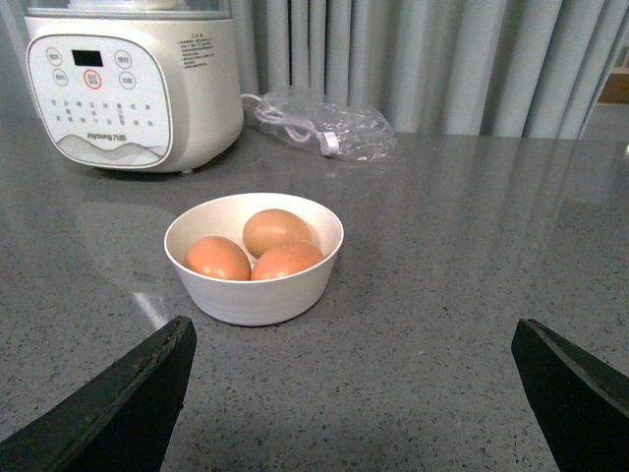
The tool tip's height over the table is 11 centimeters.
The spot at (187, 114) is 8 centimeters above the table.
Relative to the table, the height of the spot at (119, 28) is 16 centimeters.
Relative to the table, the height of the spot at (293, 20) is 16 centimeters.
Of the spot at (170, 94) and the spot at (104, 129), the spot at (170, 94) is higher.
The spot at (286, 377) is 0 centimeters above the table.
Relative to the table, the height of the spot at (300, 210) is 4 centimeters.
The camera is 18 centimeters above the table.
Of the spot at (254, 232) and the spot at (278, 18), the spot at (254, 232) is lower.
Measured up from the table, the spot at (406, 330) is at 0 centimeters.
